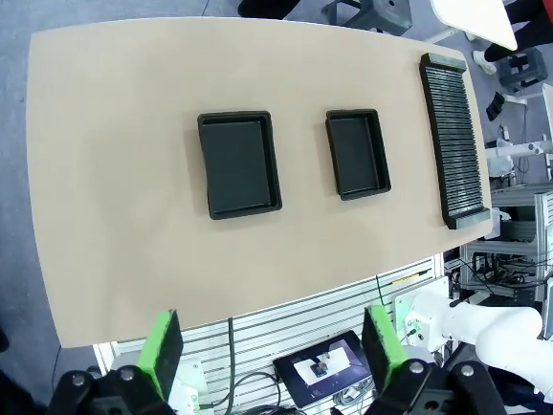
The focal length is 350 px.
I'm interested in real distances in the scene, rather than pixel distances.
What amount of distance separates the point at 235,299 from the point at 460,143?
735 mm

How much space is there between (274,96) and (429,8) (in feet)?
7.41

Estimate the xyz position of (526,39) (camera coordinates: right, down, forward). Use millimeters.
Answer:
(1829, -1225, 1814)

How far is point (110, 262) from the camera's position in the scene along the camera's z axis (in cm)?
54.9

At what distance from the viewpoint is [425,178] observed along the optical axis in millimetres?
836

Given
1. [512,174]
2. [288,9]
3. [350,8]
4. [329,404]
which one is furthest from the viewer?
[512,174]

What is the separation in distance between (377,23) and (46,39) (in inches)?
57.04

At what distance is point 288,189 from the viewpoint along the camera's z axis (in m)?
0.68

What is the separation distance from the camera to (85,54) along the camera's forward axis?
0.53m

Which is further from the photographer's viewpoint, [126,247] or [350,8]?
[350,8]

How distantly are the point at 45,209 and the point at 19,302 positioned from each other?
41.00 inches

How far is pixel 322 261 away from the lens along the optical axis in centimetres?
71.4

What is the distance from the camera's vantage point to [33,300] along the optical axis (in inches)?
46.44

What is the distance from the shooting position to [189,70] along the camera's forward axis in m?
0.61

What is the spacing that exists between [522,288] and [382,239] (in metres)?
1.46

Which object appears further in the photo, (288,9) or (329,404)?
(288,9)

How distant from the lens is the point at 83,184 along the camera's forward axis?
53.1cm

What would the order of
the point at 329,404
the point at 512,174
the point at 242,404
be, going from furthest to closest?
the point at 512,174 → the point at 329,404 → the point at 242,404

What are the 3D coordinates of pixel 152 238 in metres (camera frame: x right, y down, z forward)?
(-0.218, 0.055, 0.580)

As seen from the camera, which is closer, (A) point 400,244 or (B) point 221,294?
(B) point 221,294

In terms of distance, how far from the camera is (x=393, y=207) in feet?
2.60

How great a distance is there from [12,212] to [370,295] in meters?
1.41

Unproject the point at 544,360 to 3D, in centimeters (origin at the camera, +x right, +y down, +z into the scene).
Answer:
(59.1, 33.3, 53.4)
